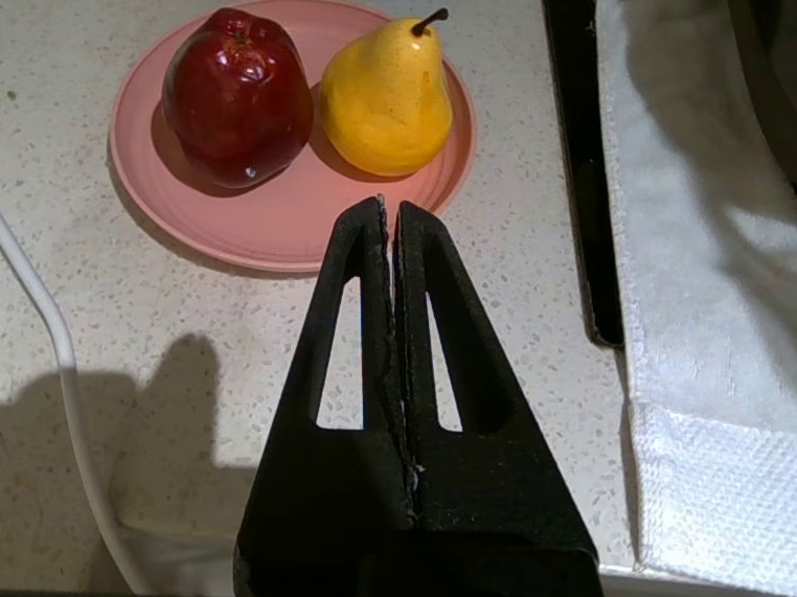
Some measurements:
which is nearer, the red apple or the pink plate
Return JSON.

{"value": "red apple"}

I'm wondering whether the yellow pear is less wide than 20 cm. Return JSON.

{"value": true}

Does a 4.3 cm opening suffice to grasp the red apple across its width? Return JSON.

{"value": false}

